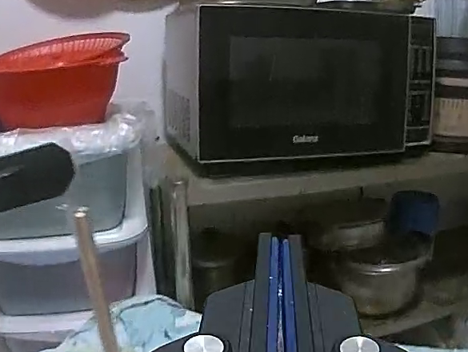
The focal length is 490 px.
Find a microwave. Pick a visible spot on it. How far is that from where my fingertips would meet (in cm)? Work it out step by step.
Where the fingertips would meet: pixel (281, 264), depth ≈ 12.9 cm
Microwave: pixel (262, 85), depth ≈ 80.6 cm
Forward = object depth - fingertip depth = 80.6 - 12.9 = 67.7 cm
Right of the fingertips ≈ -2.5 cm
Down from the fingertips ≈ -10.7 cm
Straight-line distance = √(forward² + right² + down²) = √(67.7² + (-2.5)² + (-10.7)²) = 68.6 cm
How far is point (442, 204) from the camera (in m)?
1.43
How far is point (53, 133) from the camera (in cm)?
71.4
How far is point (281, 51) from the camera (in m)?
0.81
